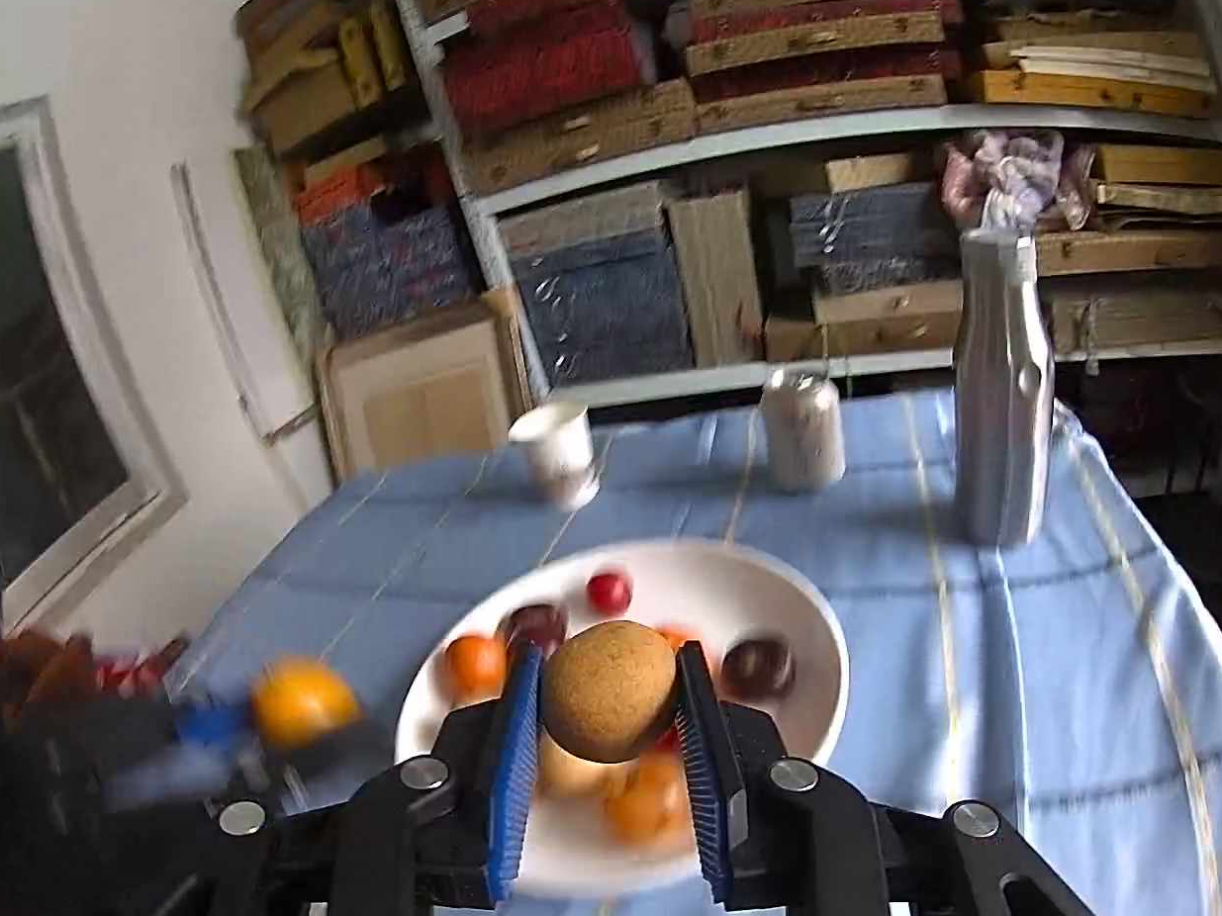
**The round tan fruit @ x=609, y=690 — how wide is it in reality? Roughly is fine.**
Probably around 2 centimetres.

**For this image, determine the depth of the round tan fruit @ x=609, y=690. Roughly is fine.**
About 10 centimetres from the camera.

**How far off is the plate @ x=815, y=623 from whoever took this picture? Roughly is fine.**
Around 32 centimetres.

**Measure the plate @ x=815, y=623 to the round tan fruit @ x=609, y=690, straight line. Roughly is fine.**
~25 centimetres

